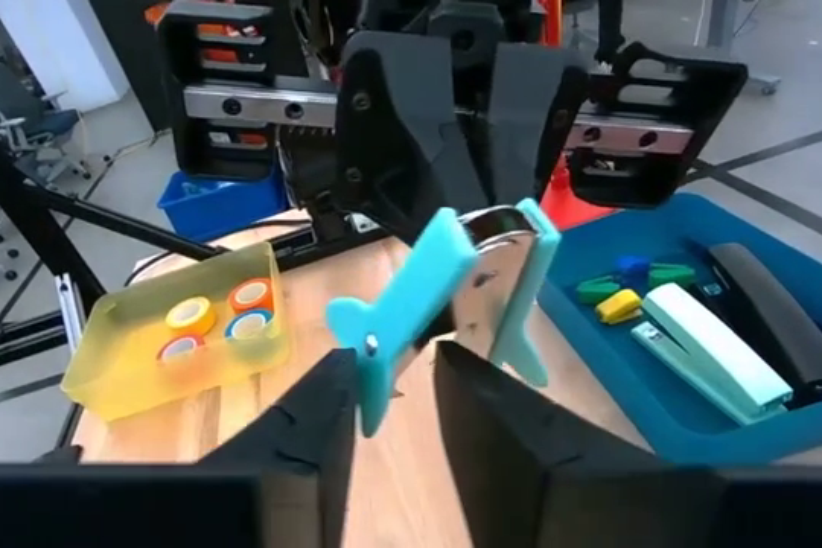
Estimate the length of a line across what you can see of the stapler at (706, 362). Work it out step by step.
Real size ≈ 5.4 cm
Edges: (689, 385), (732, 332)
Size in pixels = √((732 - 689)² + (385 - 332)²) = 68 px
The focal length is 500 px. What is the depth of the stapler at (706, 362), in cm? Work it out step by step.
Distance = focal length · real size / size in pixels = 500 · 5.4 / 68 = 39.7 cm
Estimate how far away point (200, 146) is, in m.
0.18
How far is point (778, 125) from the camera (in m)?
2.27
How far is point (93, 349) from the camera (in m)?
0.61
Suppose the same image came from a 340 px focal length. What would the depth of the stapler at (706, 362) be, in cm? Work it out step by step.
Distance = focal length · real size / size in pixels = 340 · 5.4 / 68 = 27.0 cm
